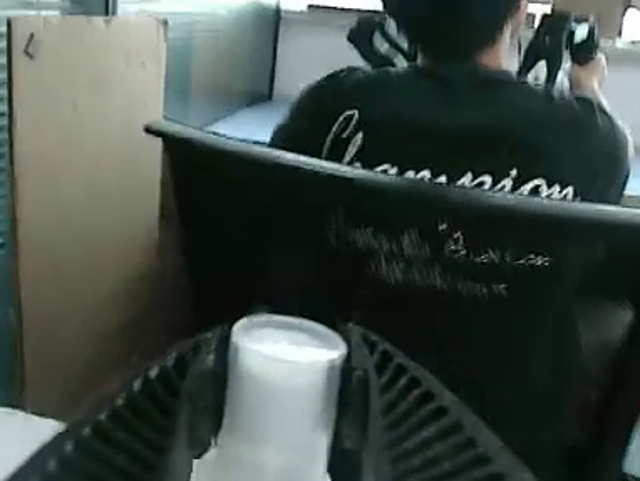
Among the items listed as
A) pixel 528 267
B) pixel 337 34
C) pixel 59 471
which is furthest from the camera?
pixel 337 34

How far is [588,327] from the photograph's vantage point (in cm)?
68.8

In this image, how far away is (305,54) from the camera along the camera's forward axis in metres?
2.243

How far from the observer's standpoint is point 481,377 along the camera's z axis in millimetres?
736

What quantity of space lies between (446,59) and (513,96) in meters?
0.092

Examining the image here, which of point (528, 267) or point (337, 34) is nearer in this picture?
point (528, 267)

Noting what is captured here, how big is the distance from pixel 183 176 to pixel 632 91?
171.7cm

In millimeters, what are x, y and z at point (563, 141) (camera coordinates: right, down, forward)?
(255, -103, 790)

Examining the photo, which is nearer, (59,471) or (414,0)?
(59,471)

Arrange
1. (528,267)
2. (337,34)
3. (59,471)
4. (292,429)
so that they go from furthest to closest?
1. (337,34)
2. (528,267)
3. (292,429)
4. (59,471)

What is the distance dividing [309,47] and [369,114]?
145.6 cm

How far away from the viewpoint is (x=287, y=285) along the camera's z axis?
0.734 meters

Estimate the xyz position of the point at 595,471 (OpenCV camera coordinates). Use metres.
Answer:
(0.274, 0.230, 0.760)

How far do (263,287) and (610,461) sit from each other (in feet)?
1.262

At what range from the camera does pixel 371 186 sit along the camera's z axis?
2.144 ft

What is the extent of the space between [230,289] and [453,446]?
26.50 inches

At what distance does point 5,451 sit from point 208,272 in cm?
26.2

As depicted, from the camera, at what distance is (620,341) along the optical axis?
0.689 m

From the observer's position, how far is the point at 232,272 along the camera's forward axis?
75.6 centimetres

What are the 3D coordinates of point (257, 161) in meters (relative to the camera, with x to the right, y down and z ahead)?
(-0.057, -0.071, 0.679)

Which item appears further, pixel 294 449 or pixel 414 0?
pixel 414 0

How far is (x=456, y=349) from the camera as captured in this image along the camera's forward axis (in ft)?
2.391

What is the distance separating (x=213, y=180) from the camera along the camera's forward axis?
70.6cm
